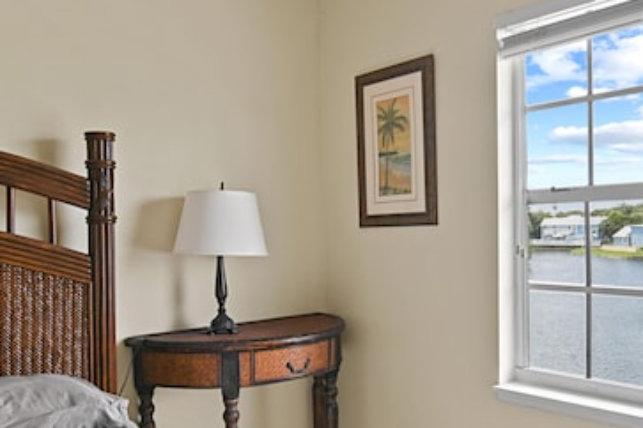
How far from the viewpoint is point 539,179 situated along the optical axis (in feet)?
8.07

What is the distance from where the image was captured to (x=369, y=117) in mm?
3059

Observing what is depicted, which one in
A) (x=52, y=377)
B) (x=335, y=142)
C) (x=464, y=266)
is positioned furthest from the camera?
(x=335, y=142)

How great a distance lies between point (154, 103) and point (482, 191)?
1353 millimetres

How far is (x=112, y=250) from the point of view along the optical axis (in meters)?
2.52

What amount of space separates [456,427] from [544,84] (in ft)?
4.45

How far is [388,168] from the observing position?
295cm

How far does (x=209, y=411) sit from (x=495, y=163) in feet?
5.18

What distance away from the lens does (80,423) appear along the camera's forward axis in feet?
6.51

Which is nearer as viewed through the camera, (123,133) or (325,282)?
(123,133)

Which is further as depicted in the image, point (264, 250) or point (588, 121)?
point (264, 250)

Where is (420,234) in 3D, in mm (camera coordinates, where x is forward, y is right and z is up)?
(2817, 411, -84)

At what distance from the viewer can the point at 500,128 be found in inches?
98.4

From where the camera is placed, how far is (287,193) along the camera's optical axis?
324 cm

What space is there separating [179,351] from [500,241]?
1244mm

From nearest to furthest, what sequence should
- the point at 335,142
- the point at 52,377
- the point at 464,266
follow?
1. the point at 52,377
2. the point at 464,266
3. the point at 335,142

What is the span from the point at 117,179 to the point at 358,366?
1.33m

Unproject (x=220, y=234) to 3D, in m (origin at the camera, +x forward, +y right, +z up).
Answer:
(2.65, -0.38, -0.08)

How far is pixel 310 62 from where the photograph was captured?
335 cm

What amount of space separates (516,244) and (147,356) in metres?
1.44

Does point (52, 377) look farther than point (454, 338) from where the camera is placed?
No

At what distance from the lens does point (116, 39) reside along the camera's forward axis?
2.75 m

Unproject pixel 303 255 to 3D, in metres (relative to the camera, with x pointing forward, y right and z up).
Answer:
(3.27, -0.08, -0.20)
